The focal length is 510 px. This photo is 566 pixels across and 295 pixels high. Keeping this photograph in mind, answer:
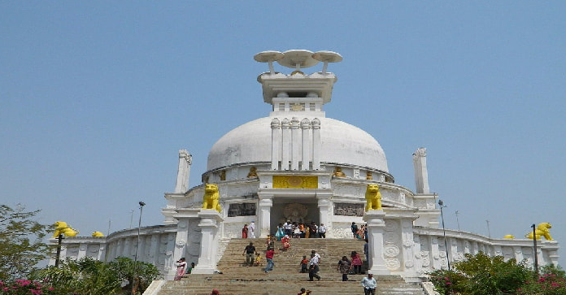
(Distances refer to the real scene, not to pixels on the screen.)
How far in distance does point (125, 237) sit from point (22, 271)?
18.6m

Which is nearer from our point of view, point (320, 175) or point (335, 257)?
point (335, 257)

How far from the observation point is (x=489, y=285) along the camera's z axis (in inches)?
675

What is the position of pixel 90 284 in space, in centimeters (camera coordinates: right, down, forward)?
(-733, 524, 1943)

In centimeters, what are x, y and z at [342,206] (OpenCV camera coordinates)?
(412, 404, 3500)

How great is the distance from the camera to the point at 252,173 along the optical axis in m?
39.7

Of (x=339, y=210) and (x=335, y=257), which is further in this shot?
(x=339, y=210)

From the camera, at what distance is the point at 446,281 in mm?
19900

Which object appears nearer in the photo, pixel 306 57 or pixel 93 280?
pixel 93 280

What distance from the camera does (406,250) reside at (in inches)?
917

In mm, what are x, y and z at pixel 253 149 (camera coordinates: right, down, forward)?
(-2440, 201, 41873)

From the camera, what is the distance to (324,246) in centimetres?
2607

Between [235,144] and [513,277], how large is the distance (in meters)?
29.2

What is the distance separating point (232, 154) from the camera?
4258 centimetres

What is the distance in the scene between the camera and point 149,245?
3338 cm

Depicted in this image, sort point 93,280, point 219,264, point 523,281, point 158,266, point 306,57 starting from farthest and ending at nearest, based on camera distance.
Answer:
point 306,57
point 158,266
point 219,264
point 93,280
point 523,281

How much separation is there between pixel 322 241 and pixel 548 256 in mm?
21035

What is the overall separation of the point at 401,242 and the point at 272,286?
7.87m

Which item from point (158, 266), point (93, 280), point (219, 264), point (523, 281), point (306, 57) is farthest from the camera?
point (306, 57)

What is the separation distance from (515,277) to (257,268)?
11062 mm

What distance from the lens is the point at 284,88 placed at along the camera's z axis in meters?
47.8

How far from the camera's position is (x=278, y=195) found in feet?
109

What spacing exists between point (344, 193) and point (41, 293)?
23561mm
